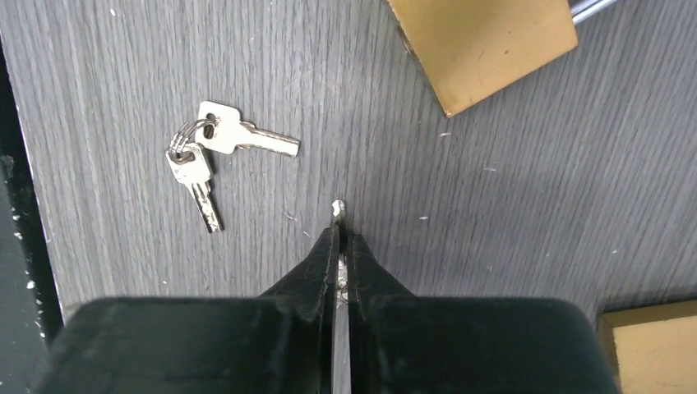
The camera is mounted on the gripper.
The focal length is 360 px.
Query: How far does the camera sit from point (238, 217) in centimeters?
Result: 15.3 cm.
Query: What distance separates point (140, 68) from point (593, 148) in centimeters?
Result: 17.4 cm.
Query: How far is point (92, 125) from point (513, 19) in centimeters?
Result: 16.2 cm.
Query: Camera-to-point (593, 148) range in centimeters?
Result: 13.0 cm.
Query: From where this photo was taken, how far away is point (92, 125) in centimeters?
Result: 14.5 cm.
